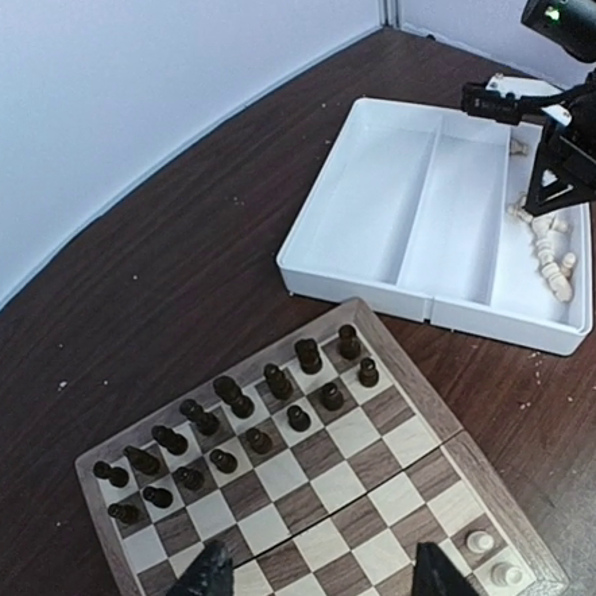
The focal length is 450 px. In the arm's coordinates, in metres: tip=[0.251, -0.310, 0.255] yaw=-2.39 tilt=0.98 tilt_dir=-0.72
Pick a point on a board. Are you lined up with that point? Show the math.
Board: pixel (320, 518)
Where the gripper would land if lowered straight down: (369, 574)
Error right in the image ≈ -0.035 m
Error up in the image ≈ 0.041 m
Image right, in the arm's axes = (cos(yaw), sin(yaw)) = (cos(-2.39), sin(-2.39)) = (-0.731, -0.683)
Image up, in the arm's axes = (-sin(yaw), cos(yaw)) = (0.683, -0.731)
Move = error right × image right + error up × image up = -0.035 × (-0.731, -0.683) + 0.041 × (0.683, -0.731) = (0.054, -0.006) m
Target = tip + move = (0.251, -0.310) + (0.054, -0.006) = (0.305, -0.316) m
Length of the move = √(0.054² + (-0.006)²) = 0.054 m
Lined up (within 0.02 m)? 0.054 ≥ 0.02, so no
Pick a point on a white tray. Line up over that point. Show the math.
White tray: pixel (403, 227)
Where the gripper would land if lowered straight down: (369, 574)
Error right in the image ≈ 0.045 m
Error up in the image ≈ 0.315 m
Image right, in the arm's axes = (cos(yaw), sin(yaw)) = (cos(-2.39), sin(-2.39)) = (-0.731, -0.683)
Image up, in the arm's axes = (-sin(yaw), cos(yaw)) = (0.683, -0.731)
Move = error right × image right + error up × image up = 0.045 × (-0.731, -0.683) + 0.315 × (0.683, -0.731) = (0.182, -0.261) m
Target = tip + move = (0.251, -0.310) + (0.182, -0.261) = (0.433, -0.571) m
Length of the move = √(0.182² + (-0.261)²) = 0.318 m
Lined up already (within 0.02 m)? 0.318 ≥ 0.02, so no
